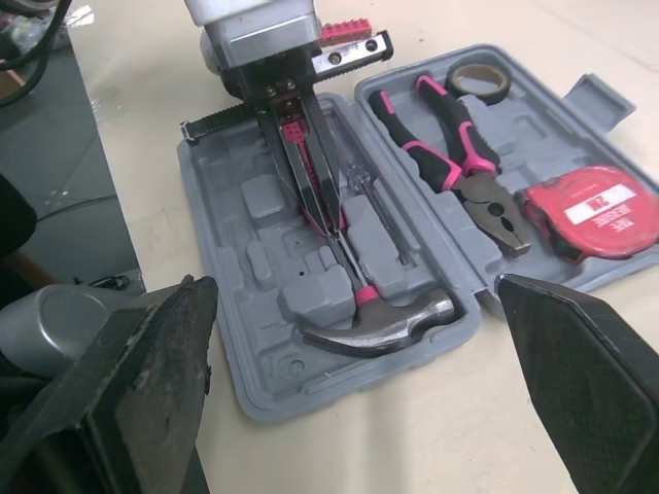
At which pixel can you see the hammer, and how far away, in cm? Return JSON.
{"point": [383, 322], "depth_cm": 20.1}
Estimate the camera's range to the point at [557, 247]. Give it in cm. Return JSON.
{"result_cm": 21.6}
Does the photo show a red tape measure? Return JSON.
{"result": true}
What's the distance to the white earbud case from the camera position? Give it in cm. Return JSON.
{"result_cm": null}
